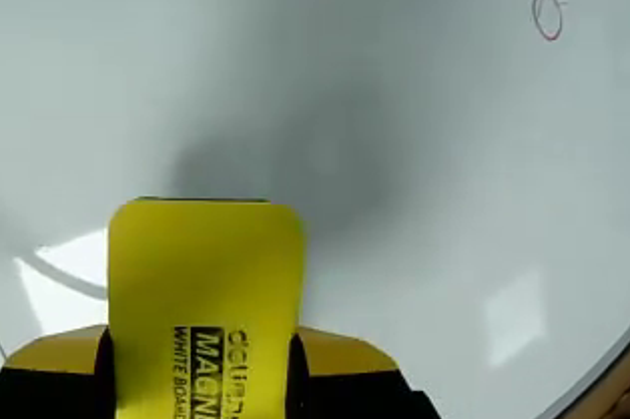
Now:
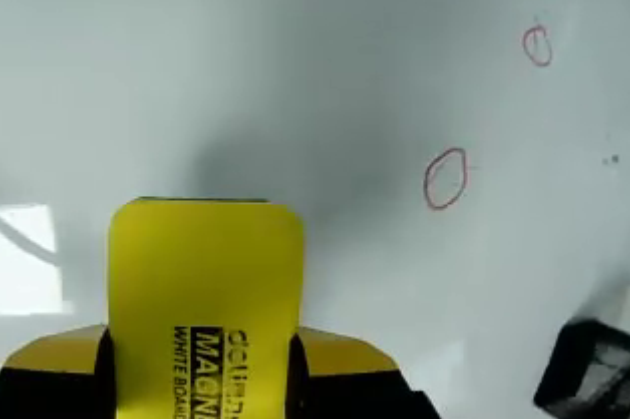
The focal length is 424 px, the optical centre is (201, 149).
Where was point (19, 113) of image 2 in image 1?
[179, 8]
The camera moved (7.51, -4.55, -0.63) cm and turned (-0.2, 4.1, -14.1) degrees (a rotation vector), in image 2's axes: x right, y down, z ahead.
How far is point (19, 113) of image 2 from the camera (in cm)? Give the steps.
Match in image 1: (179, 8)
Lens distortion: too large to triangulate
Depth ≈ 17.7 cm
